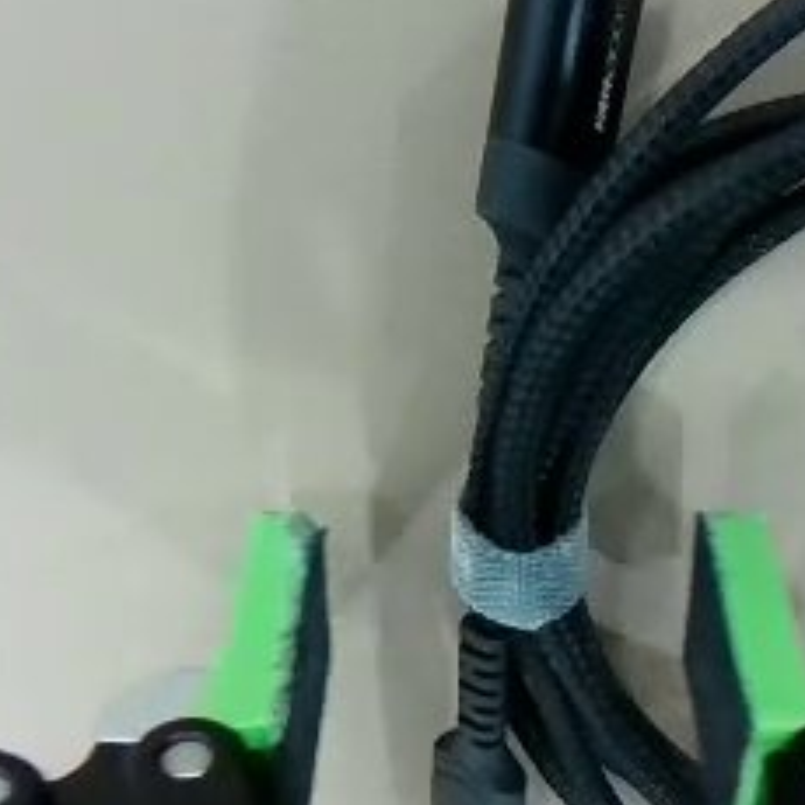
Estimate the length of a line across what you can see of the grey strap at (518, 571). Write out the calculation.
Real size ≈ 1.5 cm
Endpoints: (449, 569), (585, 573)
Size in pixels = √((585 − 449)² + (573 − 569)²) = 136 px
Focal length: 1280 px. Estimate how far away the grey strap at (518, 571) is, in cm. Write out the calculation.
Distance from the camera = focal length × real size / size in pixels = 1280 × 1.5 / 136 = 14.1 cm
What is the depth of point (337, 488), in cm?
15.4
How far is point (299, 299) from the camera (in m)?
0.15
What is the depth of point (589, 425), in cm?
13.7
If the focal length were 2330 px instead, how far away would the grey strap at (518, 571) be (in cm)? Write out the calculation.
Distance from the camera = focal length × real size / size in pixels = 2330 × 1.5 / 136 = 25.7 cm
